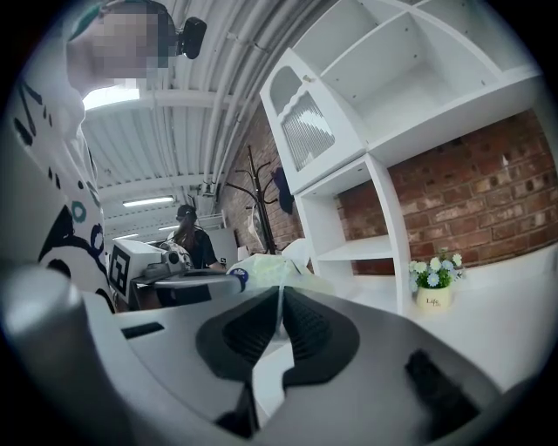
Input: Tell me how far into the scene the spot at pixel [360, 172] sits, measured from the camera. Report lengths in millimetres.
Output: 362 millimetres.
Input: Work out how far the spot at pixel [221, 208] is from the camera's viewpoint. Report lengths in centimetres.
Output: 321.0 centimetres.
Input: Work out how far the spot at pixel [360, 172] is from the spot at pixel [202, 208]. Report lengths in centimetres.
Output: 406.8 centimetres.
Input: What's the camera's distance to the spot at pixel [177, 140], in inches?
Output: 63.3 inches.
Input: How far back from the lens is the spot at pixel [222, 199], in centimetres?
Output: 302.2 centimetres.
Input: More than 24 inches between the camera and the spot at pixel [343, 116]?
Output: No.
